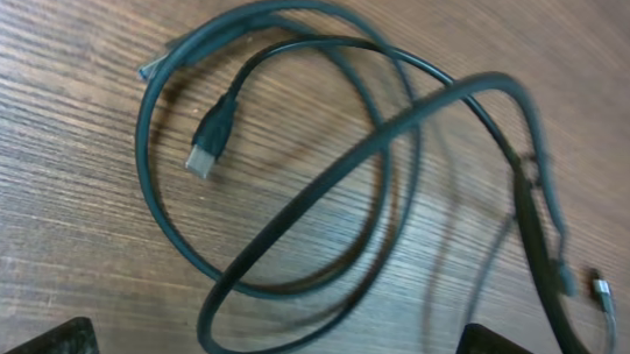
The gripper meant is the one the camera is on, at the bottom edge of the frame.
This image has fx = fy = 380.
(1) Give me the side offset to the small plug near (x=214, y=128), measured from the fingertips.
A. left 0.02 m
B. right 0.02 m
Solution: A. left 0.02 m
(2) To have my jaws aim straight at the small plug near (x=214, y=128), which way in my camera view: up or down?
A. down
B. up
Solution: B. up
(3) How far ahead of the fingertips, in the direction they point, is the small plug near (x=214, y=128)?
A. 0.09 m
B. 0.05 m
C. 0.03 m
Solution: B. 0.05 m
